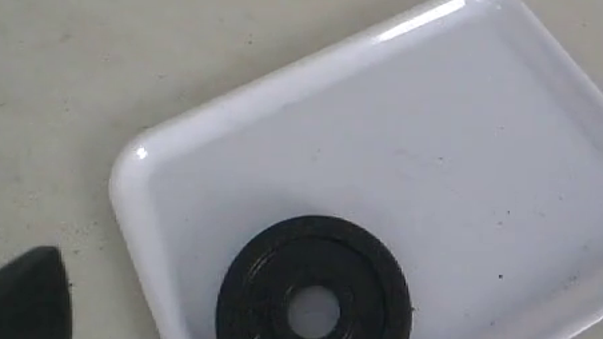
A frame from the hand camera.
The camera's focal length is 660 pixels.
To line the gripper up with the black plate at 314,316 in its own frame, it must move 0.139 meters down.
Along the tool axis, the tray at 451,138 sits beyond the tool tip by 0.250 meters.
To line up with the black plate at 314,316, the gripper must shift left.
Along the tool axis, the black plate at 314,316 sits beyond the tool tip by 0.168 meters.
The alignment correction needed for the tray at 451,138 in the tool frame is 0.067 meters right and 0.078 meters down.
